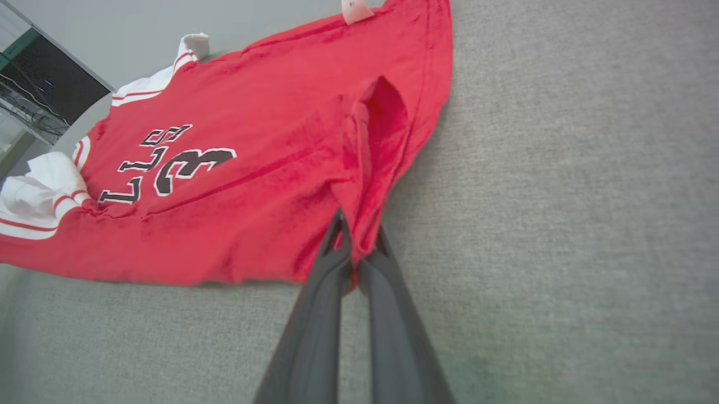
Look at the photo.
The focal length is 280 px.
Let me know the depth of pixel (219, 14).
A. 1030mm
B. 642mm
B.
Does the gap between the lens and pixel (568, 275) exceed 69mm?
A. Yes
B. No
A.
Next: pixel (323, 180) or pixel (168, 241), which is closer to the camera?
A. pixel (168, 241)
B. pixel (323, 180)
B.
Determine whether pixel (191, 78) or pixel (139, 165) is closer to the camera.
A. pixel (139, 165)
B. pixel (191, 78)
A.
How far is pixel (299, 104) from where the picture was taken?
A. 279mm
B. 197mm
B.
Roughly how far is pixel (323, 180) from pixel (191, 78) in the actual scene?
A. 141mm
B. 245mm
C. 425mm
B.
